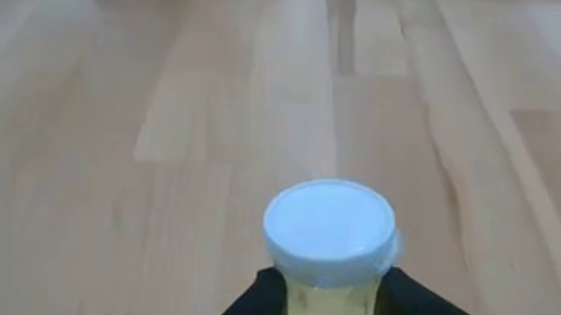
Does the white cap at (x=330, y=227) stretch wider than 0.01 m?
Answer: Yep.
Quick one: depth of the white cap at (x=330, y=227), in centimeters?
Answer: About 10.6 cm.
